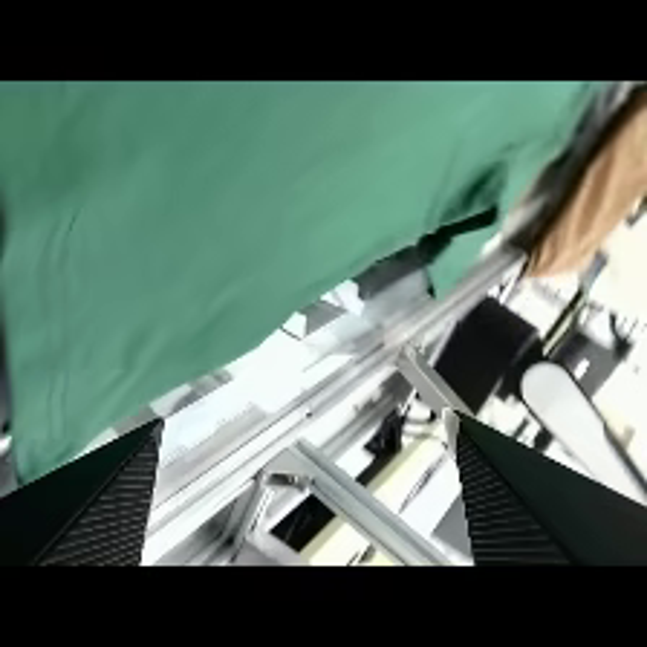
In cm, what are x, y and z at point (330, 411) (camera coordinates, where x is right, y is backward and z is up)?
(2.5, -58.2, -6.5)

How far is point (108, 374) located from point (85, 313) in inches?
1.67

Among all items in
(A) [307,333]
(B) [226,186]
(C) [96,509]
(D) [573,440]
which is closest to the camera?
(C) [96,509]

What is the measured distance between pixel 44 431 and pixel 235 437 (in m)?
0.218

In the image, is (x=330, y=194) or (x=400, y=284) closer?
(x=330, y=194)

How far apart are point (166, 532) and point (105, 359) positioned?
179 millimetres

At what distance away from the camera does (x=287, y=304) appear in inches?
14.96

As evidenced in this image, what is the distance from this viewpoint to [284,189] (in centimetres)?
30.6

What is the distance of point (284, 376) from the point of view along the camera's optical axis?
47.3 centimetres

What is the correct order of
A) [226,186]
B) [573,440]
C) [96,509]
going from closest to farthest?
[96,509]
[226,186]
[573,440]

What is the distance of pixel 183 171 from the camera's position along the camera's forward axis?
0.793ft

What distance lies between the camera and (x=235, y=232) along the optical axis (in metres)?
0.294

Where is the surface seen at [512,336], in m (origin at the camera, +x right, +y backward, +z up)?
(0.227, -0.744, -0.002)

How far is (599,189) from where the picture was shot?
83.2 cm

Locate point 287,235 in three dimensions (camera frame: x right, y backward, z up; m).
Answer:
(-0.007, -0.334, 0.048)

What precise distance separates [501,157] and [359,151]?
243mm

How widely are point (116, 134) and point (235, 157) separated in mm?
64

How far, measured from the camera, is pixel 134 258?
0.248m

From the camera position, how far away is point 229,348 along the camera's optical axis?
0.353 meters

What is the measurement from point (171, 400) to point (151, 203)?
0.469ft

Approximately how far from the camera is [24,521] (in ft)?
0.385

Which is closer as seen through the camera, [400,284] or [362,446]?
[400,284]
